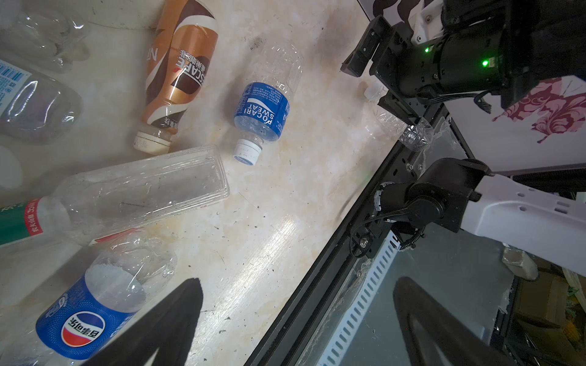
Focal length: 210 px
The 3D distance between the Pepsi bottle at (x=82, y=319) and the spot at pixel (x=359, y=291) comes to 34cm.
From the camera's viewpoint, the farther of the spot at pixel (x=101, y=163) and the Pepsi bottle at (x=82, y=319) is the spot at pixel (x=101, y=163).
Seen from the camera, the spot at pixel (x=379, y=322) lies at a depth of 36cm.
